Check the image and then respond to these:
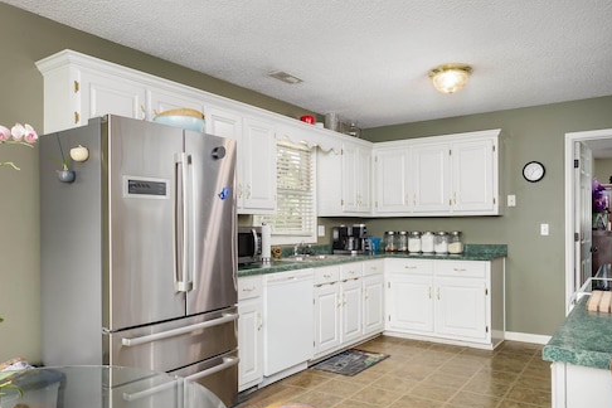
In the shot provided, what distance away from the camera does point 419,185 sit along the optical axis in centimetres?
504

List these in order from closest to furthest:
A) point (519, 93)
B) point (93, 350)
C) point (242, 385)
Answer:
point (93, 350), point (242, 385), point (519, 93)

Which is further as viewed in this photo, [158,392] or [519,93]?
[519,93]

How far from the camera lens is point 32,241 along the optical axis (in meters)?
2.79

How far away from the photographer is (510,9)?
8.55 ft

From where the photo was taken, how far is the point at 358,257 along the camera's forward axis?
449 centimetres

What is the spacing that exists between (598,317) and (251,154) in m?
2.76

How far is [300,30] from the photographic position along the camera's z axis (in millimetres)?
2987

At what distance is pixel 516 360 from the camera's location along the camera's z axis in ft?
12.7

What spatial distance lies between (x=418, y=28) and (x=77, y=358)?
9.14ft

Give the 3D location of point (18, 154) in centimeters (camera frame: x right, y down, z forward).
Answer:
(-164, -28, 277)

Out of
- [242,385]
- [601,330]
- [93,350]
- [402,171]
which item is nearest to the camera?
[601,330]

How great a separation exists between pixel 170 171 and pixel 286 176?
6.51ft

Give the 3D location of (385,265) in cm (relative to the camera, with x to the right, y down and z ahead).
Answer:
(88, 67, 487)

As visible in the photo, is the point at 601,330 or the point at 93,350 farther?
the point at 93,350

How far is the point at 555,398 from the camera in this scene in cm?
123

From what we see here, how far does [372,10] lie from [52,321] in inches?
101

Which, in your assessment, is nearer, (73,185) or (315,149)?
(73,185)

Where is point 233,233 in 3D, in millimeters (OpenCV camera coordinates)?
(-472, 200, 3039)

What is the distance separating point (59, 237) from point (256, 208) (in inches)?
59.0

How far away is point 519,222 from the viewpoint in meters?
4.63

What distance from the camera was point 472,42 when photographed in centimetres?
307

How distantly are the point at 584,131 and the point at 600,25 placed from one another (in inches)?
71.4
